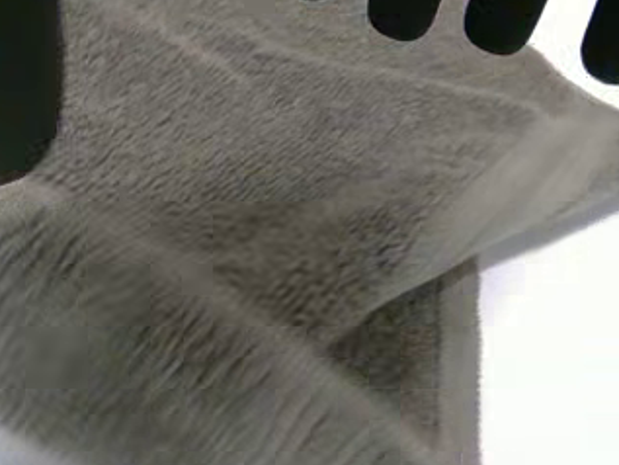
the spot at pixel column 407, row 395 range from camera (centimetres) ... 24.1
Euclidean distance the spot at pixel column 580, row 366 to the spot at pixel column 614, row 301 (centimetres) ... 4.7
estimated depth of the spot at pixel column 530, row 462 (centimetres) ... 25.2
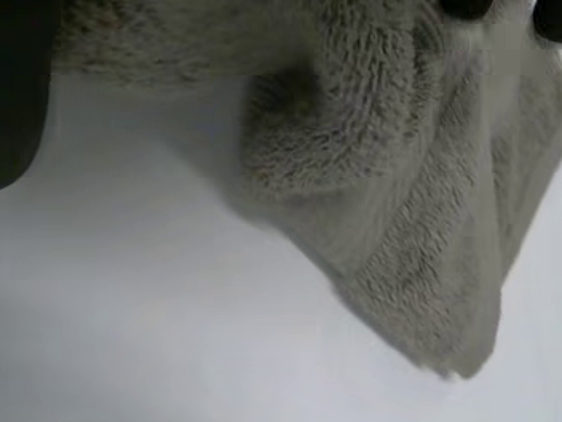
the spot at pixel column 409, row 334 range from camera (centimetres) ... 20.9
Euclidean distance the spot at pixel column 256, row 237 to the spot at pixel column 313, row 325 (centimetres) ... 3.2
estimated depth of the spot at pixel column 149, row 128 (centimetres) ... 15.3
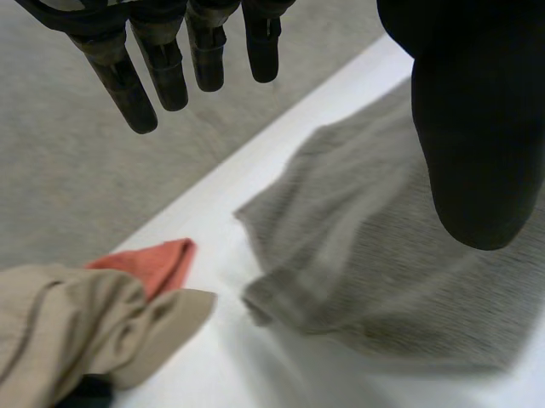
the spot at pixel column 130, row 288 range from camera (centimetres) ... 30.9
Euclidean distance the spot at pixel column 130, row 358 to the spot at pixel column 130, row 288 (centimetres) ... 6.1
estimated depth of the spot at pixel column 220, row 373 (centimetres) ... 27.5
